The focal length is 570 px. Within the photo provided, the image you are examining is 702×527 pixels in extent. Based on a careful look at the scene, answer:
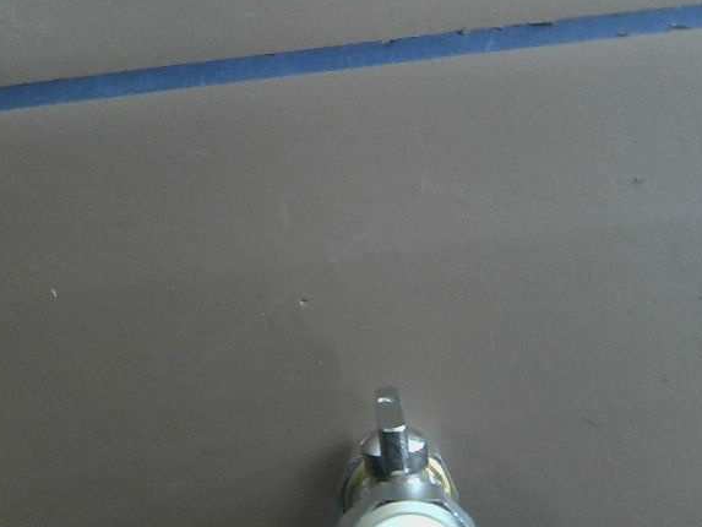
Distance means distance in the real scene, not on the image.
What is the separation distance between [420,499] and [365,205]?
115 mm

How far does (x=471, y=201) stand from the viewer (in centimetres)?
23.4

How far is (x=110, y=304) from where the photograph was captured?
23.6 centimetres

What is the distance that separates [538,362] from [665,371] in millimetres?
53

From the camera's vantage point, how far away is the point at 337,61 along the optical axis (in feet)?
0.772

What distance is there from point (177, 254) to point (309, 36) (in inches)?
4.13

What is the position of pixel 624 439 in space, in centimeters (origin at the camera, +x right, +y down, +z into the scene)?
(11.2, 7.2, 23.2)

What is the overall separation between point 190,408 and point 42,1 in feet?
0.588

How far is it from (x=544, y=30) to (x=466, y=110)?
1.84 inches

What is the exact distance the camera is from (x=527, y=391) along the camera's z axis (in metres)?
0.233

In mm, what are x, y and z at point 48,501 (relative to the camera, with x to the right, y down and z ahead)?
(-125, 98, 236)

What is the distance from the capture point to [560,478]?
0.761 feet

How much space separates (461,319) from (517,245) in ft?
0.125

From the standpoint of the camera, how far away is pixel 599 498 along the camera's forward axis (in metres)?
0.232

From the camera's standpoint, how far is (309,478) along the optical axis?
0.234 m

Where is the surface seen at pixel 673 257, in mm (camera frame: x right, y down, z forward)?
(133, -2, 232)

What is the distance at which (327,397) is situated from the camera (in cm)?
23.4

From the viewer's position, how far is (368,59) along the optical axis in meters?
0.235
